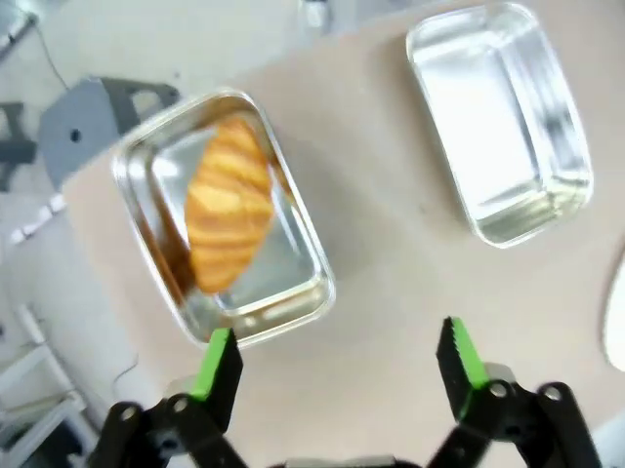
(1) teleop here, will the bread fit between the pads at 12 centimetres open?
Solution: yes
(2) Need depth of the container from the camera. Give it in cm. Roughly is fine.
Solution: Close to 31 centimetres.
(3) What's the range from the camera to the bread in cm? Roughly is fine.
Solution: The camera is 26 centimetres from the bread.
